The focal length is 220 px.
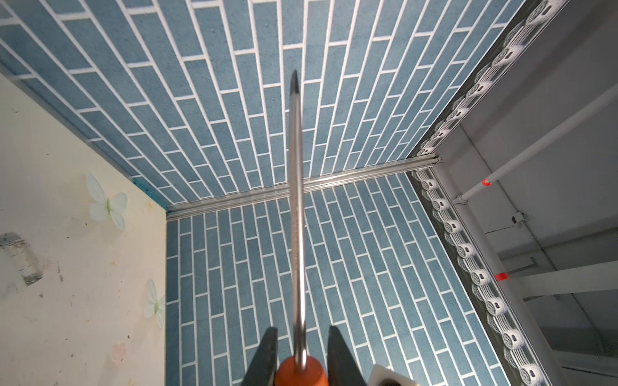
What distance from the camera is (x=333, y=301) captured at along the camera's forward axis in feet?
2.04

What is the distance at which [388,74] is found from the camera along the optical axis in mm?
460

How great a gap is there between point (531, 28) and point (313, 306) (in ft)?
2.50

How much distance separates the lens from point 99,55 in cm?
31.9

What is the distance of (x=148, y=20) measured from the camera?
299 millimetres

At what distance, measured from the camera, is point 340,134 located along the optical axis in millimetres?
597

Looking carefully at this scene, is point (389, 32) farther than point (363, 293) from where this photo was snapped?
No

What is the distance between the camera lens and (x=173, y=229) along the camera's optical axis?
2.306 feet

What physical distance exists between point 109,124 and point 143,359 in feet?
1.45

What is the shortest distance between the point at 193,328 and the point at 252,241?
0.27 metres

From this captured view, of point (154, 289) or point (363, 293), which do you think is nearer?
point (154, 289)

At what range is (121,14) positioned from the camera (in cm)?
28.8

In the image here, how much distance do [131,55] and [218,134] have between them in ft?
0.62

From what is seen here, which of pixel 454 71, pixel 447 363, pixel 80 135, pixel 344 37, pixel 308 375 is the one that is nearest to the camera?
pixel 308 375

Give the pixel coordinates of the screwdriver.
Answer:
(296, 200)

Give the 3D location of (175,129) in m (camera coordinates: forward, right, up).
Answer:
(0.457, -0.264, 0.160)

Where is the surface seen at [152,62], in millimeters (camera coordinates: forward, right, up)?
(343, -234, 219)

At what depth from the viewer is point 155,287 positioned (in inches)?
20.93
